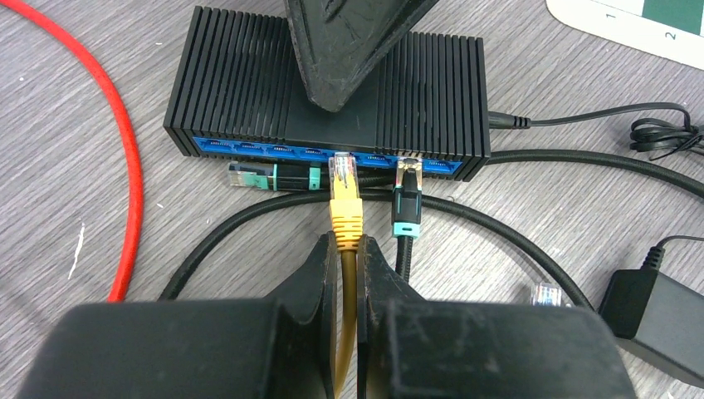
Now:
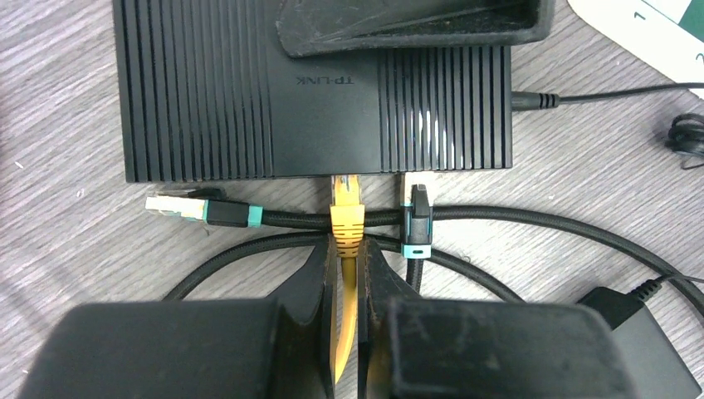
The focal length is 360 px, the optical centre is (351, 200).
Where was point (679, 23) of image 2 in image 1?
[642, 15]
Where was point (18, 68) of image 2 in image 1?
[155, 132]
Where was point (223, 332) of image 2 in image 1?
on the gripper
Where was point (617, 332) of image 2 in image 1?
on the gripper
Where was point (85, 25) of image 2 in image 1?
hidden
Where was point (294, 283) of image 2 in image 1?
on the gripper
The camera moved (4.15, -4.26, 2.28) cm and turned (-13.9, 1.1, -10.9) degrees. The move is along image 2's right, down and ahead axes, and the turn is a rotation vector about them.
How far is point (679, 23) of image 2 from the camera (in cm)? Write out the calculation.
In image 1: (642, 15)
Lens distortion: small
With the camera's turn undone = (642, 15) rotated by (13.9, -1.1, 10.9) degrees = (716, -37)
Disparity in y = -37 - 23 = -60 px
Pixels from centre = -37 - 200 = -237 px
Depth = (focal length · move down - pixels from centre · move ahead) / disparity = (360 · (-4.26) - (-237) · 2.28) / (-60) = (-1533.6 - (-540.36)) / (-60) = -993.24 / (-60) = 16.6 cm
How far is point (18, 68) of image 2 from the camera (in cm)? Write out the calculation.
In image 1: (155, 132)
Lens distortion: small
With the camera's turn undone = (155, 132) rotated by (13.9, -1.1, 10.9) degrees = (154, -8)
Disparity in x = 154 - 18 = 136 px
Pixels from centre = 154 - 351 = -197 px
Depth = (focal length · move right - pixels from centre · move ahead) / disparity = (360 · 4.15 - (-197) · 2.28) / 136 = (1494 - (-449.16)) / 136 = 1943.16 / 136 = 14.3 cm
